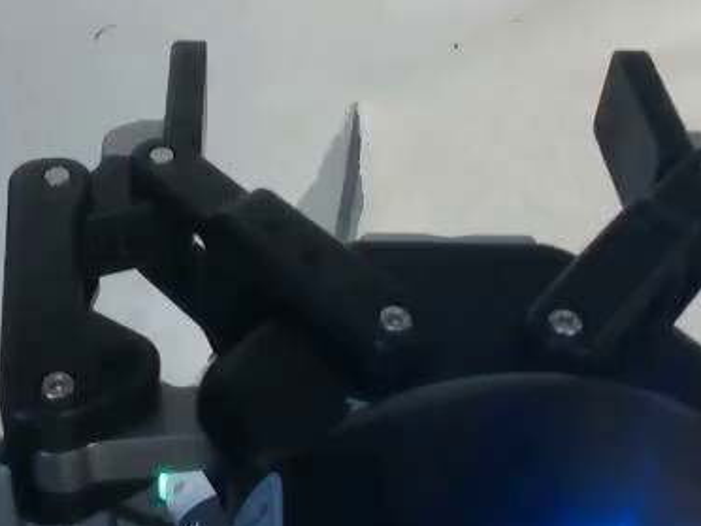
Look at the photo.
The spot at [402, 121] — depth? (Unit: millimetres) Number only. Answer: 680
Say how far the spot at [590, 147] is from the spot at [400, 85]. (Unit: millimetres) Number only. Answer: 127
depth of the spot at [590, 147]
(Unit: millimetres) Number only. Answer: 702
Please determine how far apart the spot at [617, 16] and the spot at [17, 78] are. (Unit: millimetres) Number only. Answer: 335
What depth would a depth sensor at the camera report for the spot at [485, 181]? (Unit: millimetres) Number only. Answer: 718
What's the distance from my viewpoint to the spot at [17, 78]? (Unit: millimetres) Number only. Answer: 642
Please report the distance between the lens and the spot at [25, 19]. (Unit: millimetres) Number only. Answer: 614
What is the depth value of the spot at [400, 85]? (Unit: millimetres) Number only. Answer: 660
